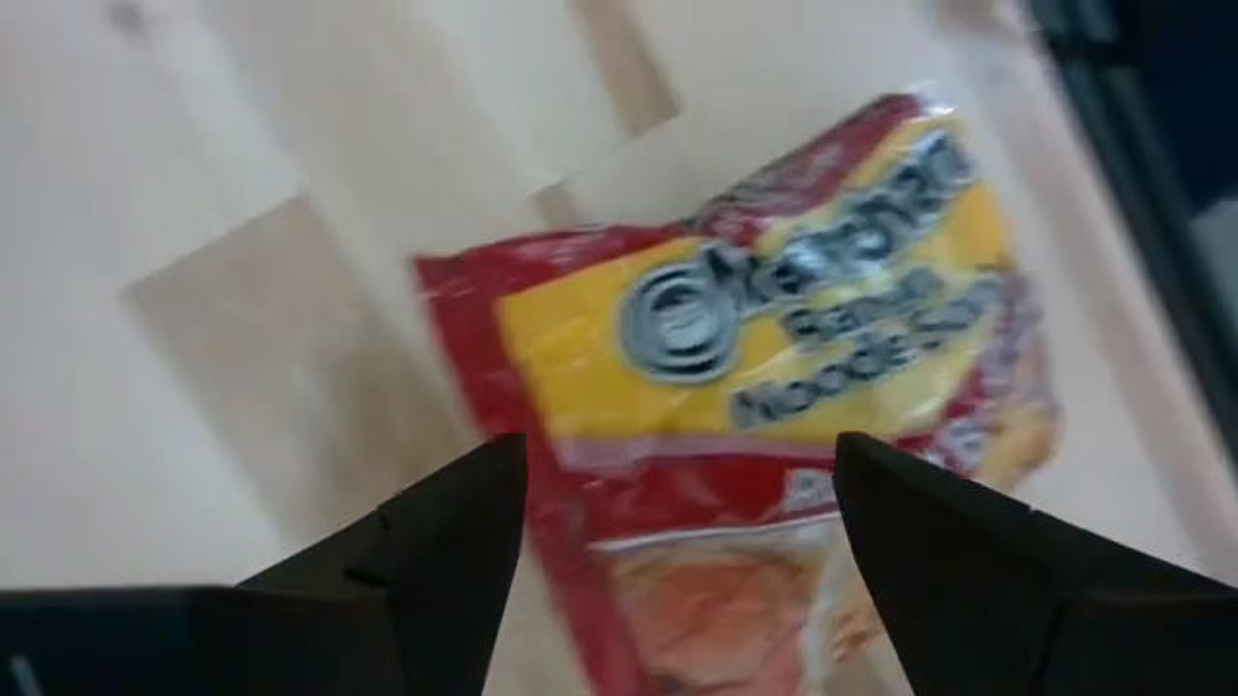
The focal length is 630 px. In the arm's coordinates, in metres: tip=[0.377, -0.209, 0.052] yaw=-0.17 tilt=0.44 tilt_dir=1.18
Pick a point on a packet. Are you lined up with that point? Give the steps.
Packet: pixel (776, 418)
Going straight down, the gripper lands at: (682, 461)
Offset right in the image ≈ 0.016 m
Offset up in the image ≈ 0.007 m
Image right, in the arm's axes = (cos(yaw), sin(yaw)) = (cos(-0.17), sin(-0.17)) = (0.986, -0.169)
Image up, in the arm's axes = (-sin(yaw), cos(yaw)) = (0.169, 0.986)
Move = offset right · image right + offset up · image up = 0.016 · (0.986, -0.169) + 0.007 · (0.169, 0.986) = (0.017, 0.004) m
New position = tip + move = (0.377, -0.209) + (0.017, 0.004) = (0.394, -0.205) m
Length of the move = √(0.017² + 0.004²) = 0.017 m
Lined up (within 0.02 m)? 0.017 < 0.02, so yes
